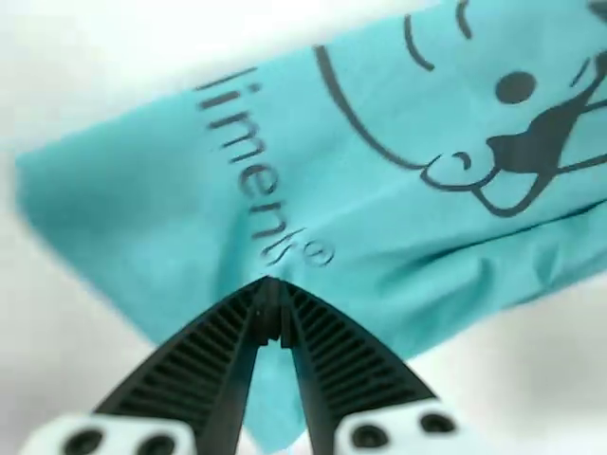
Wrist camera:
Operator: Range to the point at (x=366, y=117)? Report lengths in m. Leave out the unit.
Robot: 0.151
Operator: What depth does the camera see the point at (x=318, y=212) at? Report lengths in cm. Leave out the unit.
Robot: 17.1
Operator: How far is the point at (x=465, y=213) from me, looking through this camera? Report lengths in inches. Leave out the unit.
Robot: 6.9
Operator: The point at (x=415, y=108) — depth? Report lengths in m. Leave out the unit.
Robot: 0.152
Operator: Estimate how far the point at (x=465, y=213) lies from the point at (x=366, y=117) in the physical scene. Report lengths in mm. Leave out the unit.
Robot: 60
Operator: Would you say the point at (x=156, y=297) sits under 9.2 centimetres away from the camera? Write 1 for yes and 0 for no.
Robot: 0
